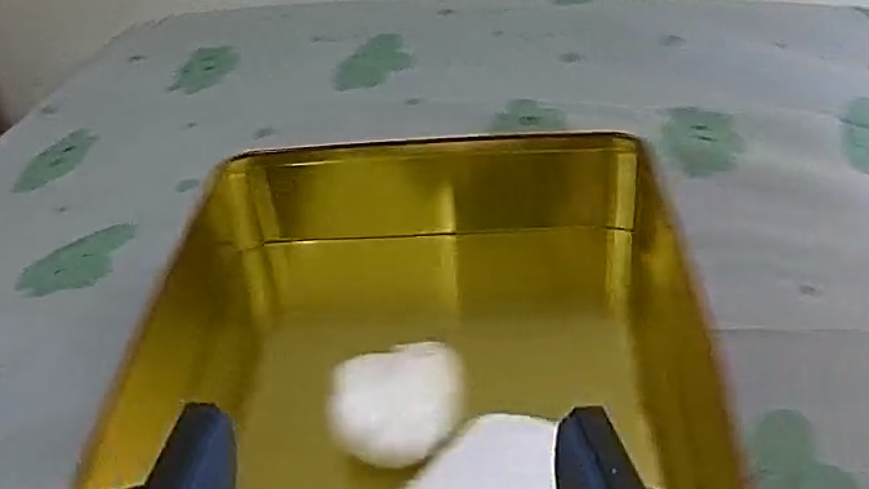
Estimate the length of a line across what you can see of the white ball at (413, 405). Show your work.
Real size ~ 4.3 cm
Edges: (327, 418), (465, 398)
Size in the image = sqrt((465 - 327)**2 + (418 - 398)**2) = 139 px
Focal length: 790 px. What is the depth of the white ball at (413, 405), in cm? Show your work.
Distance = focal length * real size / size in the image = 790 * 4.3 / 139 = 24.4 cm
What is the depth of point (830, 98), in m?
0.391
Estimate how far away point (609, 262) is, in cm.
32.0
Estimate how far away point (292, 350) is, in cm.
30.8
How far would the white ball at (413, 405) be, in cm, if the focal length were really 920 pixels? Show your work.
Distance = focal length * real size / size in the image = 920 * 4.3 / 139 = 28.5 cm
